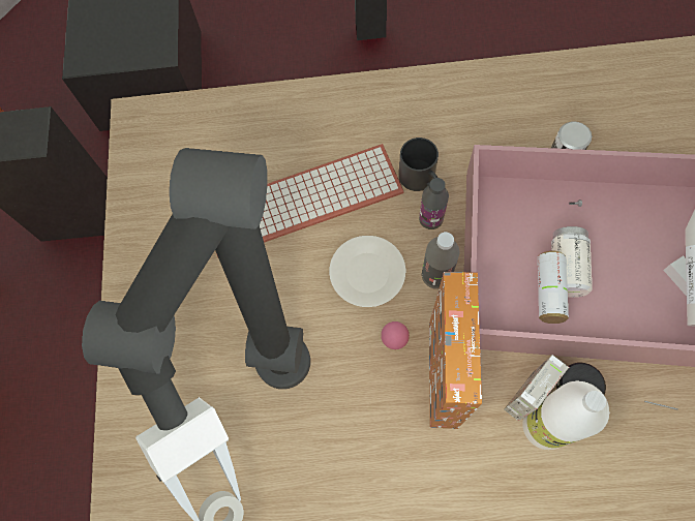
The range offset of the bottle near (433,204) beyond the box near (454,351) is 0.31m.
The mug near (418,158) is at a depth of 1.52m.
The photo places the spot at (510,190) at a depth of 1.49m.
